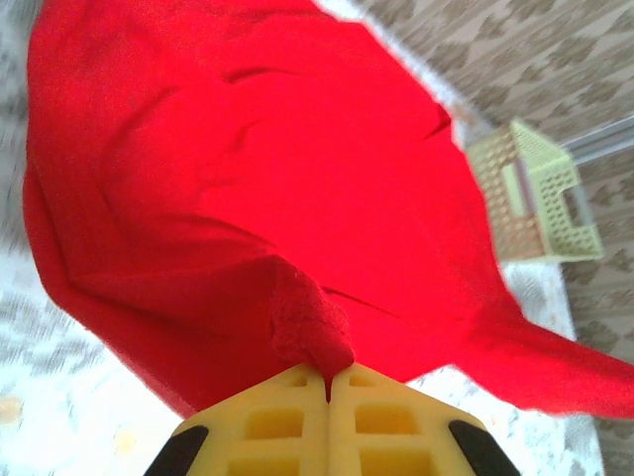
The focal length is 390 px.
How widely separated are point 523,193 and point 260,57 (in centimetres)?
40.4

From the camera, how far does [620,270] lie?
745 millimetres

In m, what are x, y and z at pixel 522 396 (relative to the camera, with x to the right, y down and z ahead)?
(0.203, 0.158, 0.384)

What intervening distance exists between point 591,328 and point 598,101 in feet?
1.441

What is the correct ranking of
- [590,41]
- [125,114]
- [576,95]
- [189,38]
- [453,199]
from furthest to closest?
[576,95] > [590,41] > [453,199] > [189,38] > [125,114]

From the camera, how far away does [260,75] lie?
1.048ft

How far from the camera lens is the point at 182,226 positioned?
24.4 centimetres

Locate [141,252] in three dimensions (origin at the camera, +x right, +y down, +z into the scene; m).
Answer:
(-0.103, 0.008, 0.220)

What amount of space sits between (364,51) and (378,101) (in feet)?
0.176

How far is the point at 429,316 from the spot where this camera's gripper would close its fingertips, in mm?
306

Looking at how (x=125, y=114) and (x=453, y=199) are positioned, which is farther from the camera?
(x=453, y=199)

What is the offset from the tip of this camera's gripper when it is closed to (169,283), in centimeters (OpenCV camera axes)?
(-7.9, -1.2, 10.4)

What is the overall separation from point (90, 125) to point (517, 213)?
0.520m

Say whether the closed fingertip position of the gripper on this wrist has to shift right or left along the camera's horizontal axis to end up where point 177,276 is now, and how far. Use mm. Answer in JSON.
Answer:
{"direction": "left", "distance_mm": 76}

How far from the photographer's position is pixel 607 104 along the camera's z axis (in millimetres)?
728

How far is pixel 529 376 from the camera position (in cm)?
37.8

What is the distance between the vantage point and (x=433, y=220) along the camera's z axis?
43.2cm

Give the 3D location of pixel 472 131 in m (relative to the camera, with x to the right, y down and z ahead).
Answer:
(0.261, -0.184, 0.660)

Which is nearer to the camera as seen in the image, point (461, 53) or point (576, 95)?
point (461, 53)

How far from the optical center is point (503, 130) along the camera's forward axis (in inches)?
22.04

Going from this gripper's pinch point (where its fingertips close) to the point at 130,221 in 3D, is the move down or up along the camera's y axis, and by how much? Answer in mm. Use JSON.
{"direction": "up", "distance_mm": 44}

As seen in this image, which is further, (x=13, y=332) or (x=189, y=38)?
(x=189, y=38)

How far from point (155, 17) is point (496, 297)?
0.437 metres

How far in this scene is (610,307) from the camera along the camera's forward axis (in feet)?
2.433

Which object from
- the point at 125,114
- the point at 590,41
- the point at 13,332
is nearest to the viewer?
the point at 13,332

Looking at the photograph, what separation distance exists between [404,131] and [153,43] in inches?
10.71

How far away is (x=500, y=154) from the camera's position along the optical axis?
563mm
